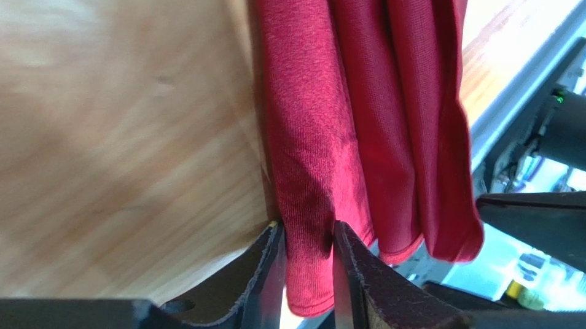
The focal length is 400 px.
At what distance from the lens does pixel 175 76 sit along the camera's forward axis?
0.099 meters

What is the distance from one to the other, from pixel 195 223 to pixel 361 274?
0.180 ft

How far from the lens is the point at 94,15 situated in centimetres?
8.1

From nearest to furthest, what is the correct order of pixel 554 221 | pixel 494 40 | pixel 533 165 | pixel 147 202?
pixel 147 202
pixel 554 221
pixel 494 40
pixel 533 165

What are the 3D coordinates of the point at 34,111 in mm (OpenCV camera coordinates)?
(-51, -10, 80)

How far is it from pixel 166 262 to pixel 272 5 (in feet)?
0.261

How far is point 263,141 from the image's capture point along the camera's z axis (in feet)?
0.425

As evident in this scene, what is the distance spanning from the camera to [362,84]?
144 millimetres

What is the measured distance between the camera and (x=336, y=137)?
0.465ft

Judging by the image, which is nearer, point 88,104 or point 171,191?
point 88,104

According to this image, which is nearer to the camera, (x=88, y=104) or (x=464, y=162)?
(x=88, y=104)

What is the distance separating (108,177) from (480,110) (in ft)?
0.806

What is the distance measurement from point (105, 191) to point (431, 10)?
0.120 meters

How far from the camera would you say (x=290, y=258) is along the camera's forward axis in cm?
14.8

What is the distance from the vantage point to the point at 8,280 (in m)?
0.089

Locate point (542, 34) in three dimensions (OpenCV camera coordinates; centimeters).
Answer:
(19.2, -10.0, 30.0)

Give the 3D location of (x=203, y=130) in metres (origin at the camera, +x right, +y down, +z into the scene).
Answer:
(-0.025, -0.009, 0.111)

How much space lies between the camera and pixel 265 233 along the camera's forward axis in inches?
5.06

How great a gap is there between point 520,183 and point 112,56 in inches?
16.68

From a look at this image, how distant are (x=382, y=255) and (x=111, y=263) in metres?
0.126

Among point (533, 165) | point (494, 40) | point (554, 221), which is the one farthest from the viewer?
point (533, 165)

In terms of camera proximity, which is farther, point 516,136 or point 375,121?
point 516,136

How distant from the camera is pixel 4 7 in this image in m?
0.071
